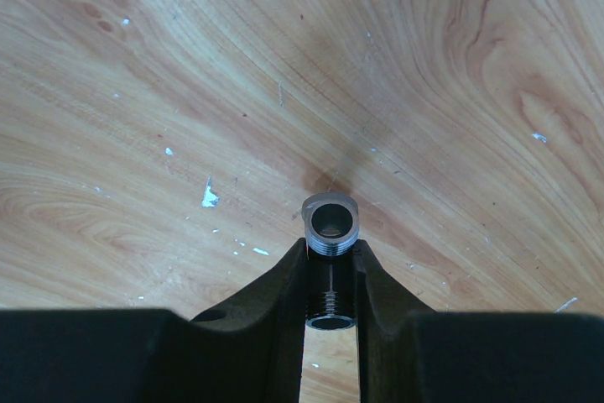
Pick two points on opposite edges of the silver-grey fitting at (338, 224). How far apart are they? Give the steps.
Physical span ≈ 2.1 cm
Endpoints: (304, 224), (358, 224)
Span in pixels = 358 − 304 = 54 px
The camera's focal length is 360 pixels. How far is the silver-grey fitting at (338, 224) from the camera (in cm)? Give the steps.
Depth = focal length × physical span / span in pixels = 360 × 2.1 / 54 = 14.0 cm
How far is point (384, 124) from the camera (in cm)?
15.8
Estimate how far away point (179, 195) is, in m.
0.168
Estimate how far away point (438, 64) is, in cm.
14.4
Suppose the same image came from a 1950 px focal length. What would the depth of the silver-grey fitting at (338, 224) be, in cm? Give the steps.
Depth = focal length × physical span / span in pixels = 1950 × 2.1 / 54 = 75.8 cm
